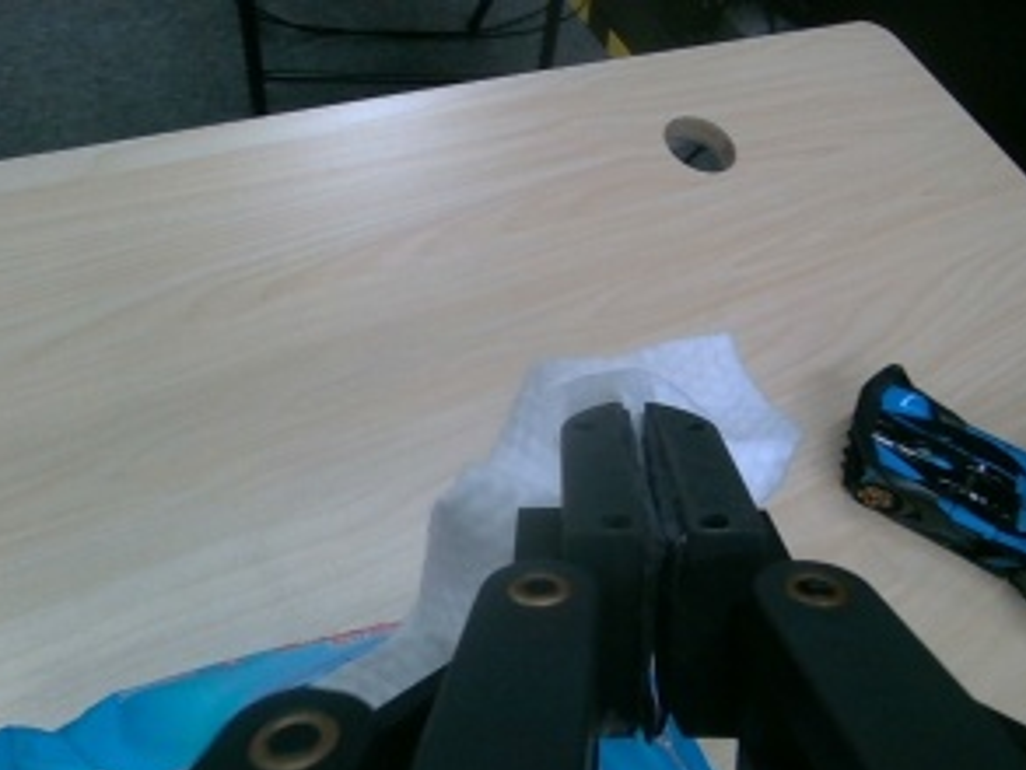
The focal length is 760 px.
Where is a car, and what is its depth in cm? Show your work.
Location: (950, 481)
Opposite edges: (938, 540), (1000, 442)
Apparent span = √((1000 - 938)² + (540 - 442)²) = 116 px
Physical span ≈ 6.0 cm
Depth = focal length × physical span / apparent span = 760 × 6.0 / 116 = 39.3 cm
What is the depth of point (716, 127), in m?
0.497
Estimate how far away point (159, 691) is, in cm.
23.4
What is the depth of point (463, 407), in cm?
35.6
